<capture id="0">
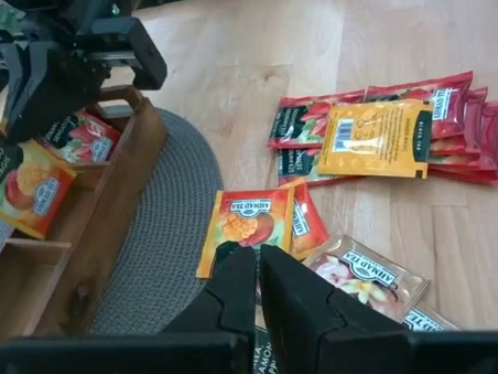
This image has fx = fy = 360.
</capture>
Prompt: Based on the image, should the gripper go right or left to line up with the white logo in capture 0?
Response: right

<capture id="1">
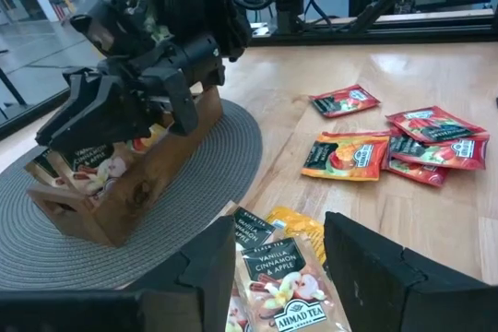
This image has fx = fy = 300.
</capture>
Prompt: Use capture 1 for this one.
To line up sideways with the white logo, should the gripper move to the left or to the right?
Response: right

